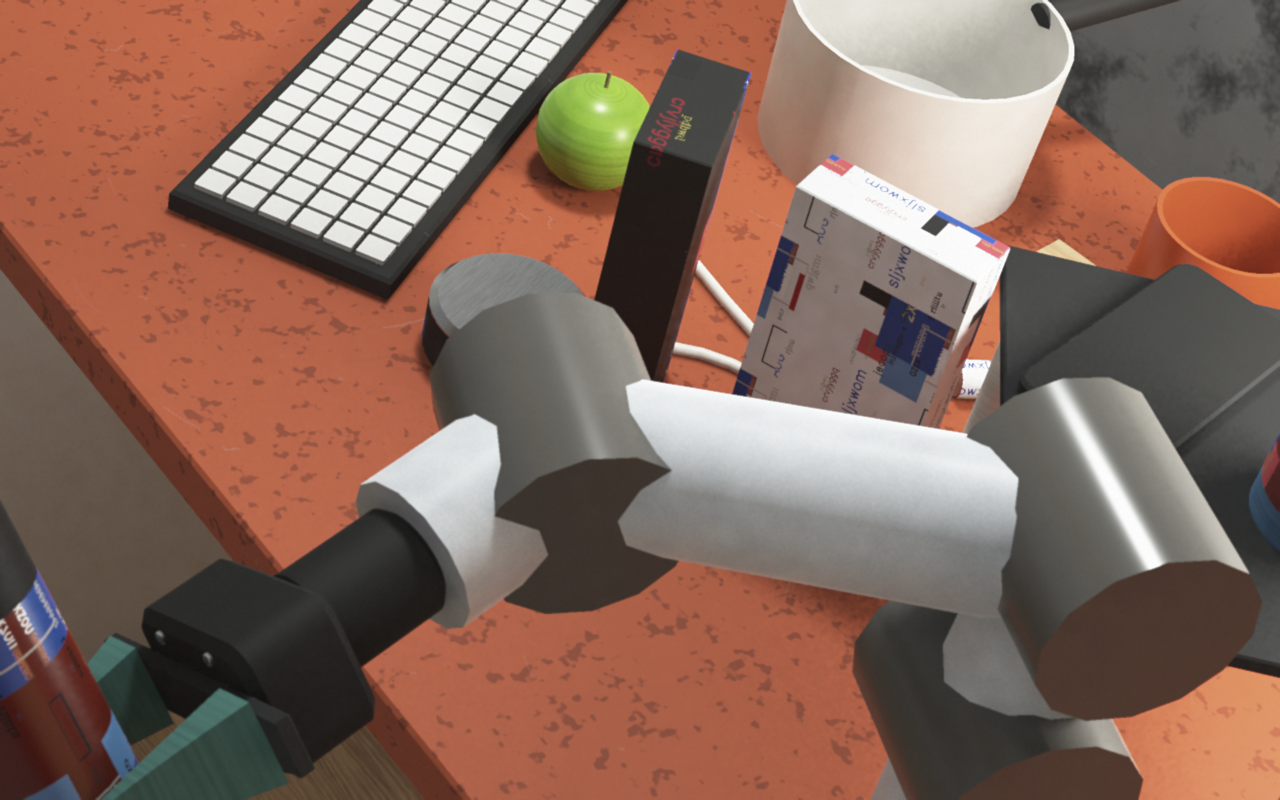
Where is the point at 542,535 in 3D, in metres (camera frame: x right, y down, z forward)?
(-0.034, 0.047, 0.820)

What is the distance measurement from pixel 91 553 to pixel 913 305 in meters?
1.10

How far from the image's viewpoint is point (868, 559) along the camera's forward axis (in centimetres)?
80.0

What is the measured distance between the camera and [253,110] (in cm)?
131.7

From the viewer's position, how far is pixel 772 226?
135.9 cm

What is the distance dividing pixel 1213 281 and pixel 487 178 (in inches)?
16.81

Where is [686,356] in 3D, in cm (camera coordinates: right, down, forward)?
(2.5, -2.3, 125.6)

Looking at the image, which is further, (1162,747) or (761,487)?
(1162,747)

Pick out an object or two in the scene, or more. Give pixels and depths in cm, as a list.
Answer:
- box [868,302]: 108.4 cm

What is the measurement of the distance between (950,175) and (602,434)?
59.5 cm

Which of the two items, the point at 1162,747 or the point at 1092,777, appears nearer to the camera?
the point at 1092,777

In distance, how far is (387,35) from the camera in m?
1.39

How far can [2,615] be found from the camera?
0.70 meters

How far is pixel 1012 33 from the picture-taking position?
1447 millimetres

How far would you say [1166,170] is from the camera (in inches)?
72.26

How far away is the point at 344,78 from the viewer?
1.35 metres

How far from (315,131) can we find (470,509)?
1.807ft
